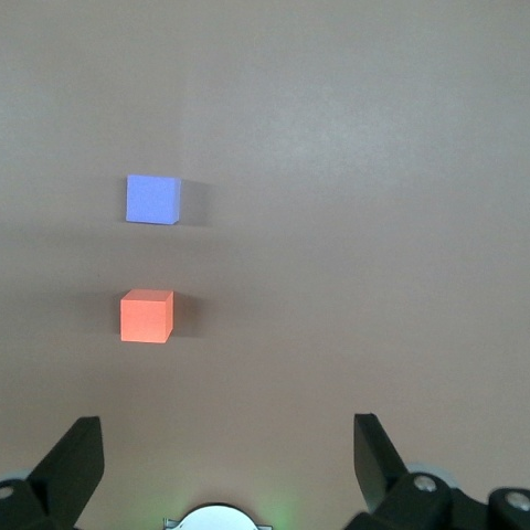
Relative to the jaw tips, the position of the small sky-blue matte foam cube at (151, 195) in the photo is higher.
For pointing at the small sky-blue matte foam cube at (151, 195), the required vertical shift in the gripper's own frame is up.
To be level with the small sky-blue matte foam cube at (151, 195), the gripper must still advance 0.40 m.
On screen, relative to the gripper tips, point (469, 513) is lower.
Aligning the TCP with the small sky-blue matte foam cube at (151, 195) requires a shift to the left.
